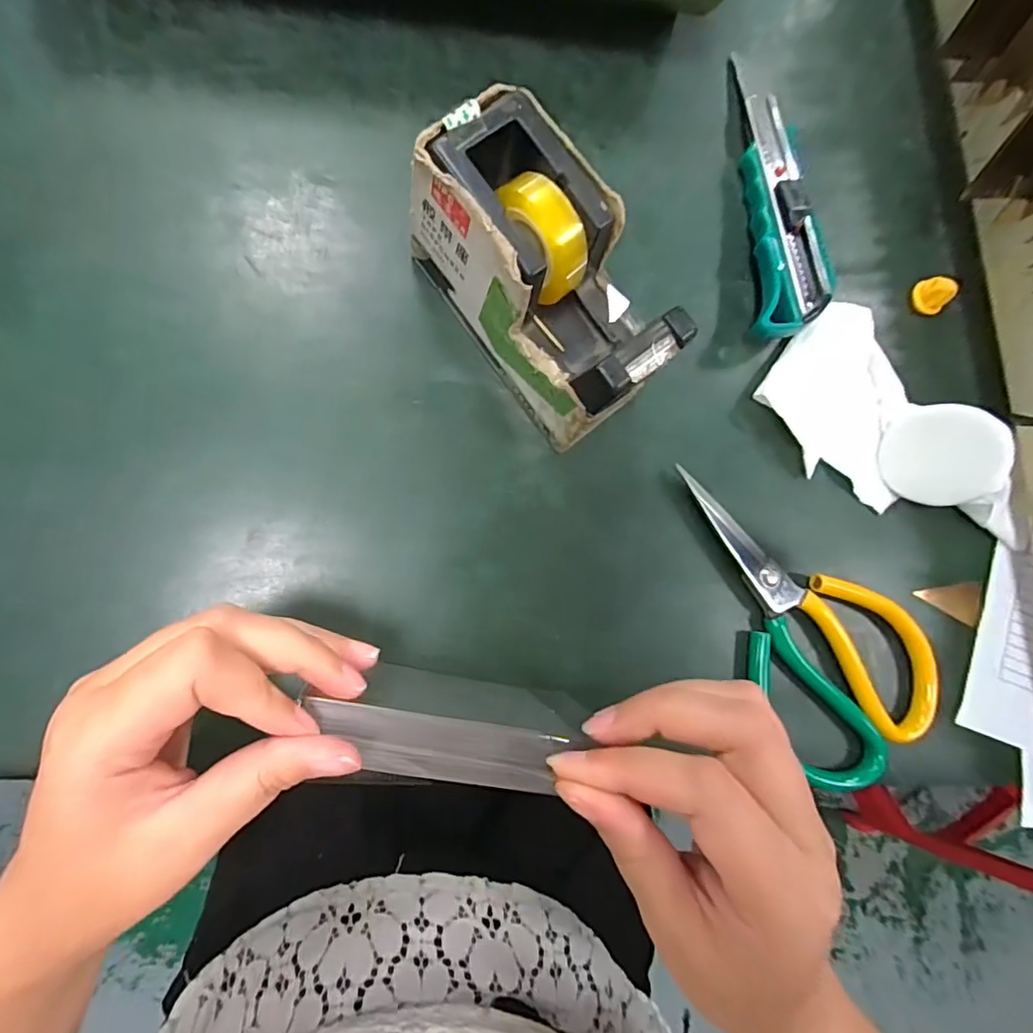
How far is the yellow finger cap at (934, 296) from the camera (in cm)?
31.7
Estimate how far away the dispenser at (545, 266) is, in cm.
24.7
